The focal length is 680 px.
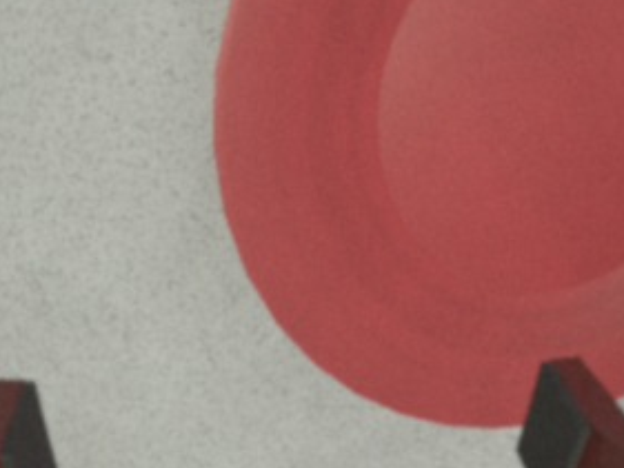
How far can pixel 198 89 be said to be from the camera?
199mm

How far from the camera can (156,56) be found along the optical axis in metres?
0.193

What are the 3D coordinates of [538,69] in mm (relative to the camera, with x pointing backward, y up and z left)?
(-209, 53, -75)

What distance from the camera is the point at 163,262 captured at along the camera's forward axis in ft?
0.728

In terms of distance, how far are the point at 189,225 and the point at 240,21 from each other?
0.240 feet

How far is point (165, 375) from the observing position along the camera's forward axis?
24.2 centimetres

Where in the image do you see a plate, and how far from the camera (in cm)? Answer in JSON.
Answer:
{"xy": [520, 105], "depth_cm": 21.3}

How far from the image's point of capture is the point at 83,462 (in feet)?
0.837

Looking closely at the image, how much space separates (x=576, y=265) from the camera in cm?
24.4

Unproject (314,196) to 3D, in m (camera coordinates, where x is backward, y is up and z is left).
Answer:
(-0.207, 0.012, -0.001)

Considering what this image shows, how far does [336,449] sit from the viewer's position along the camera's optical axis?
0.270 m

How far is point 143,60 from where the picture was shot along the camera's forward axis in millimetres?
193
